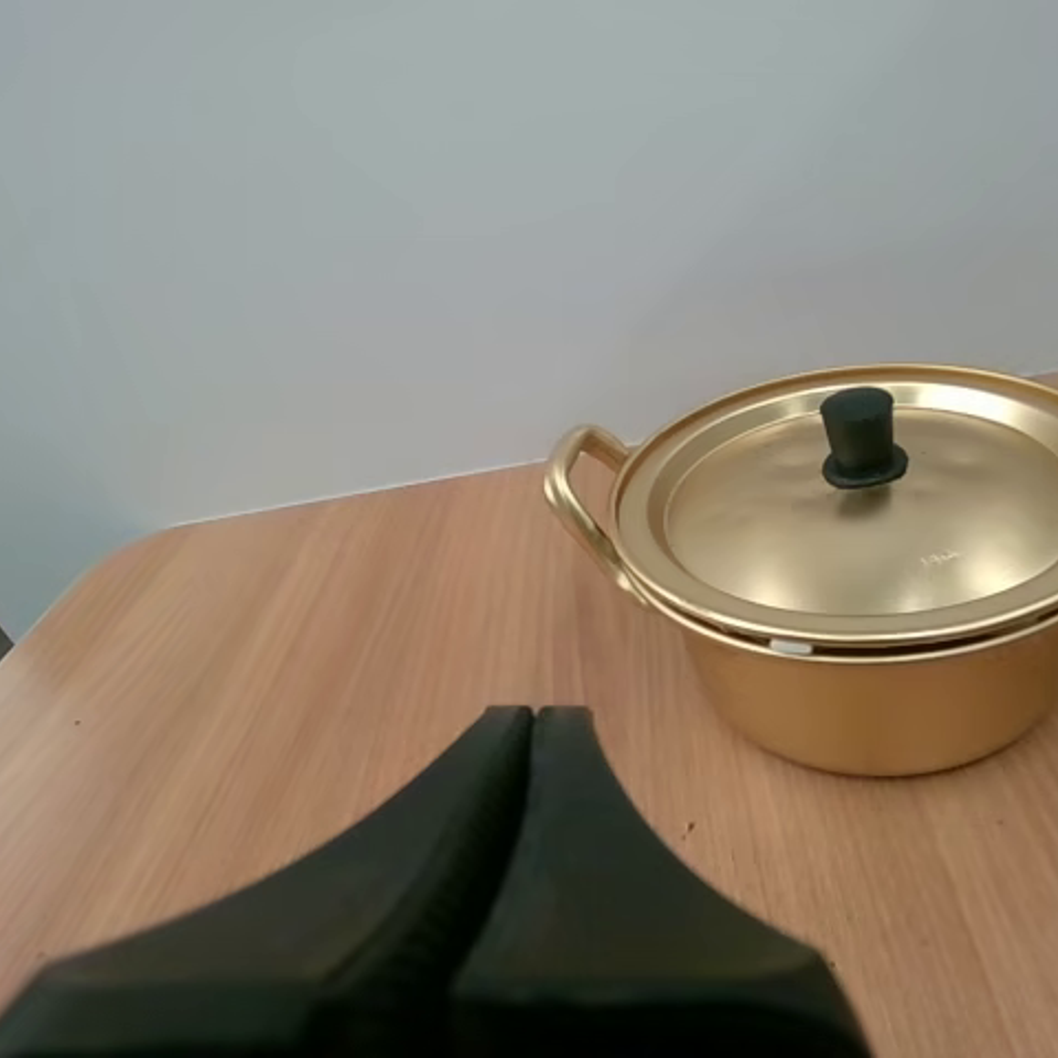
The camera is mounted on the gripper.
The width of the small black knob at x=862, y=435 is 0.02 m.
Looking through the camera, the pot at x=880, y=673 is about 0.23 m away.
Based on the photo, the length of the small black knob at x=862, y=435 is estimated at 0.03 m.
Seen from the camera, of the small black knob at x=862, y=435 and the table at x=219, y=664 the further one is the table.
